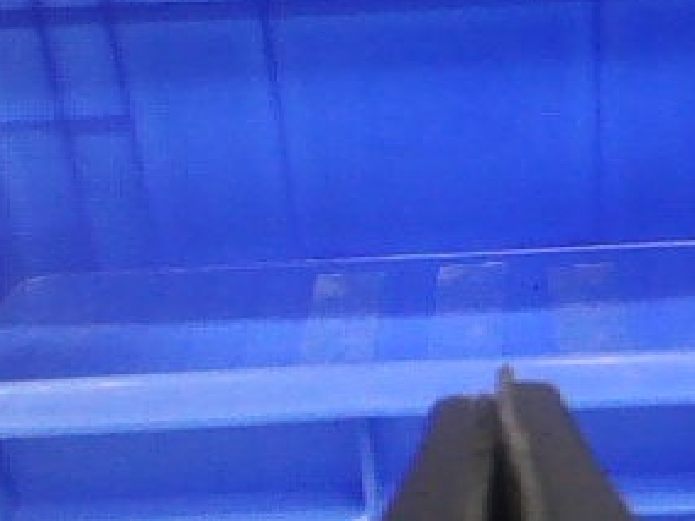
[request] Say how far the surface at <392, 72> is from the surface at <194, 196>.
[reply] The straight-line distance between the surface at <392, 72> and the surface at <194, 196> is 108 mm.
[request] Please give distance of the surface at <669, 404> from the surface at <512, 30>.
[reply] A straight line from the surface at <669, 404> to the surface at <512, 30> would be 314 mm long.
[request] From where this photo was taken, how far away is the surface at <392, 72>?
[reply] Relative to the camera, the surface at <392, 72> sits at a depth of 508 mm.
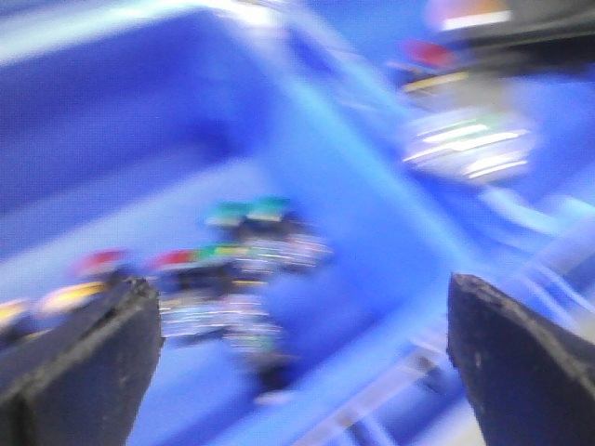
[request] Say how far the surface at <153, 314> is from the surface at <160, 24>.
[reply] The straight-line distance between the surface at <153, 314> and the surface at <160, 24> is 340 mm.
[request] Please give distance of the surface at <557, 113> from the surface at <151, 354>.
[reply] A straight line from the surface at <557, 113> to the surface at <151, 354> would be 631 mm long.
[request] From where this photo was taken, how far away is the surface at <478, 203>?
[reply] Relative to the camera, the surface at <478, 203> sits at a depth of 317 mm.
